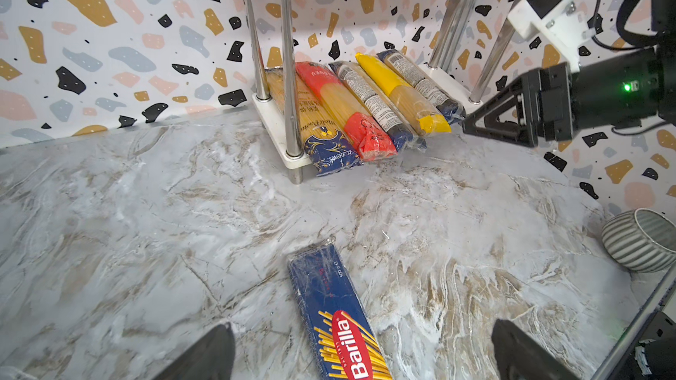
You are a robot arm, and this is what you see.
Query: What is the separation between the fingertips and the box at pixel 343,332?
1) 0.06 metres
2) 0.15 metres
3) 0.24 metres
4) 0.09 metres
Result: 3
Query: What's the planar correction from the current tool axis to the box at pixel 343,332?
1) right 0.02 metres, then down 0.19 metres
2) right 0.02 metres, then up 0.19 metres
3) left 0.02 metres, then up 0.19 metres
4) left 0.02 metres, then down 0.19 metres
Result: 4
